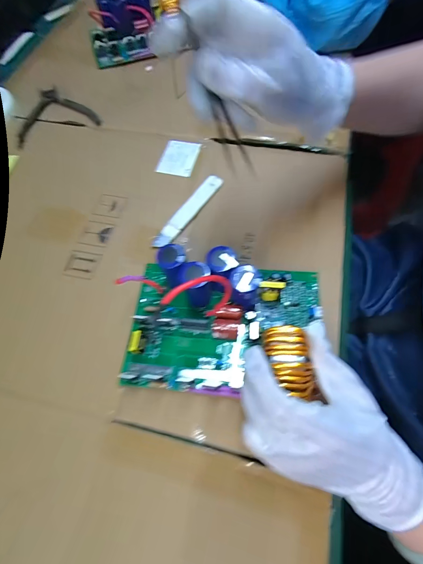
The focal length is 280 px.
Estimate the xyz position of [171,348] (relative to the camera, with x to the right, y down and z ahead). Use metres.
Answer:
(-0.041, 0.068, 0.289)

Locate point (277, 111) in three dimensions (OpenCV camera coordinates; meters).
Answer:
(0.051, -0.131, 0.217)

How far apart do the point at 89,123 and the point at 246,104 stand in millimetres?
352

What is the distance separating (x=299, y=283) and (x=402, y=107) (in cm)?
20.9

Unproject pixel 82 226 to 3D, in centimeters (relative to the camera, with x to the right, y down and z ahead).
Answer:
(-16.7, -7.3, 36.5)

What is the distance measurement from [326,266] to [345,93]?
18.9 centimetres

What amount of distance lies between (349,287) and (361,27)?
0.441 metres

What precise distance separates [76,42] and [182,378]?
2.215 ft

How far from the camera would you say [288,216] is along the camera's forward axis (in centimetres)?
37.2

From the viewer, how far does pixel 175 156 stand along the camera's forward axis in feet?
1.358

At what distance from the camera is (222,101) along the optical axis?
0.210 m

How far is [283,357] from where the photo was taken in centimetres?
21.8

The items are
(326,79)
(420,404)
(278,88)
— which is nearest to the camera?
(278,88)

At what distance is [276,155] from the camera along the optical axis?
1.379ft

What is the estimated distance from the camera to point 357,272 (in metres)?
0.411

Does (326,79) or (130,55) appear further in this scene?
(130,55)

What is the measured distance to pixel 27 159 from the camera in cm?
43.0

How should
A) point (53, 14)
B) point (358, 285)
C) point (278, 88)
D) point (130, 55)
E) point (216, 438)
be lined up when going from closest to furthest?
point (278, 88)
point (216, 438)
point (358, 285)
point (130, 55)
point (53, 14)

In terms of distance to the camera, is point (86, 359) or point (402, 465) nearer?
point (402, 465)

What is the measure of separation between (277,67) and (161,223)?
0.721 ft

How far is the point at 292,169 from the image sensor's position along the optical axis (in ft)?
1.426

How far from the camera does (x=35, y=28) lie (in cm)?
60.9
